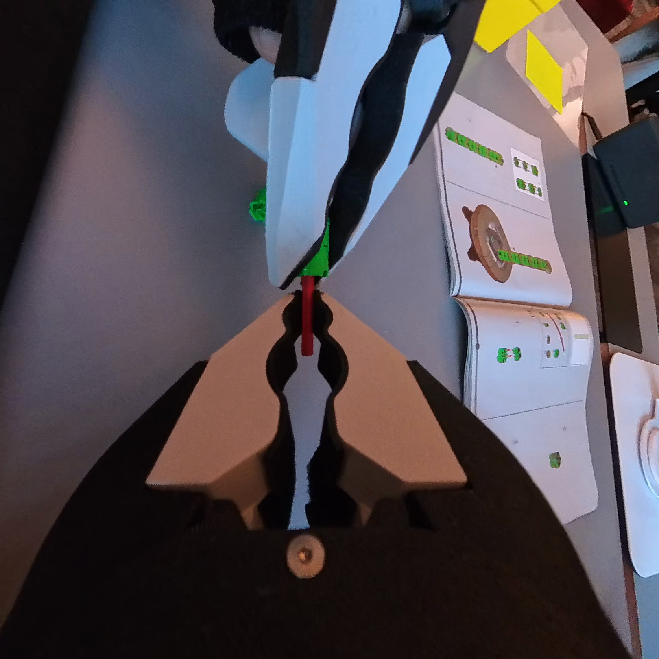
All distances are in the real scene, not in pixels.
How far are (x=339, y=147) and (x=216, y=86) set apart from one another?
0.131 metres

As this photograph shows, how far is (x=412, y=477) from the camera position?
0.067m

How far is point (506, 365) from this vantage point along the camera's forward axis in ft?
0.880

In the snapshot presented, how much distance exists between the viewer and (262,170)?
190mm

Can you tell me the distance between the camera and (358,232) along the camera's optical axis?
0.132m

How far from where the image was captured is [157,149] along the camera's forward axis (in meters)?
0.159

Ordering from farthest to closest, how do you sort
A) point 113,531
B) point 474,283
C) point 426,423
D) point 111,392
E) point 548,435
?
1. point 548,435
2. point 474,283
3. point 111,392
4. point 426,423
5. point 113,531

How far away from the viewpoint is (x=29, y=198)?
0.123m

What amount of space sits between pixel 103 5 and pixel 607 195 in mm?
576

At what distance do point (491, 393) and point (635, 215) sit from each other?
16.00 inches

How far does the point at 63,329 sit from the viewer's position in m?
0.129

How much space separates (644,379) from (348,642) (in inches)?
21.20

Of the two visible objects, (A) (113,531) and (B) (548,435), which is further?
(B) (548,435)

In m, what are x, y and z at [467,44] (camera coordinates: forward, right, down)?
(0.131, 0.053, -0.111)

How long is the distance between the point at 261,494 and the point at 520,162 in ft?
1.338

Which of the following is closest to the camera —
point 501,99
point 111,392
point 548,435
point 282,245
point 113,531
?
point 113,531

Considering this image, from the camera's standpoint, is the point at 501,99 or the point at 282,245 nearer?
the point at 282,245

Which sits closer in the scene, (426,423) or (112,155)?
(426,423)

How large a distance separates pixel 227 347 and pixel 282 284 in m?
0.036

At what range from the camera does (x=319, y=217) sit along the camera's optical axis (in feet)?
0.360

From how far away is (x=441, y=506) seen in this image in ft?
0.204

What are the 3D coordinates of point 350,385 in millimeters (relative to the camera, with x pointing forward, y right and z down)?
(88, 5, 15)

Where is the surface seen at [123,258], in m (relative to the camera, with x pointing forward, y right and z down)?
(0.144, -0.095, -0.033)
